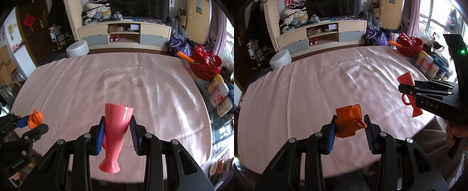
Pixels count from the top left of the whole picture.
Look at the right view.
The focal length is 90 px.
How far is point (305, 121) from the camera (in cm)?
21.9
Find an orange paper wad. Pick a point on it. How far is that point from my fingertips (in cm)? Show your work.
Where the fingertips would meet: at (351, 118), depth: about 13.1 cm
Orange paper wad: at (349, 122), depth: about 9.8 cm
Forward = object depth - fingertip depth = 9.8 - 13.1 = -3.3 cm
Right of the fingertips: about -0.2 cm
Down from the fingertips: about -0.4 cm
Total distance = sqrt(forward^2 + right^2 + down^2) = sqrt((-3.3)^2 + (-0.2)^2 + (-0.4)^2) = 3.3 cm
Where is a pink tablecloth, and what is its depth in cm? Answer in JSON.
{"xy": [310, 88], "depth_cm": 29.2}
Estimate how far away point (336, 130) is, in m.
0.099
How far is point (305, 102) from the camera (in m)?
0.257
